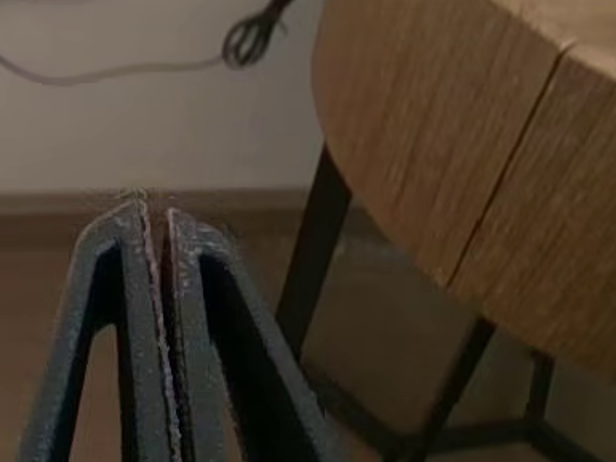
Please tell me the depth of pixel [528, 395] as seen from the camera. It's roughly 41.3 inches from the lens.
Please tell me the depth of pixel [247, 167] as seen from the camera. It's roughly 40.7 inches from the lens.
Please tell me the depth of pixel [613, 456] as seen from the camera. It's roughly 41.5 inches from the lens.
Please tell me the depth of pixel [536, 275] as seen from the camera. It's roughly 20.5 inches from the lens.
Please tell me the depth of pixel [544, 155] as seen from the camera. It's roughly 18.9 inches from the lens.
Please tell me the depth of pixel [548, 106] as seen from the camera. It's roughly 18.4 inches from the lens.
